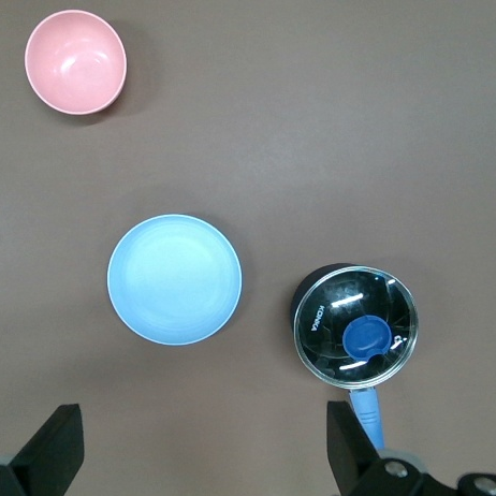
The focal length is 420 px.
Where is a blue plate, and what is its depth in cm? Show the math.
Pixel: (173, 268)
Edges: (107, 280), (241, 280)
Span in pixels = 241 - 107 = 134 px
Actual span ≈ 19.8 cm
Depth = focal length × actual span / span in pixels = 420 × 19.8 / 134 = 62.1 cm
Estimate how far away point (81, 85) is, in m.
0.602
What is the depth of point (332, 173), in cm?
62.4
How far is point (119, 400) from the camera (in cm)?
66.1
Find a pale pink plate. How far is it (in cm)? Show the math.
Pixel: (75, 61)
Edges: (25, 62), (126, 62)
Span in pixels = 126 - 25 = 101 px
Actual span ≈ 13.6 cm
Depth = focal length × actual span / span in pixels = 420 × 13.6 / 101 = 56.6 cm
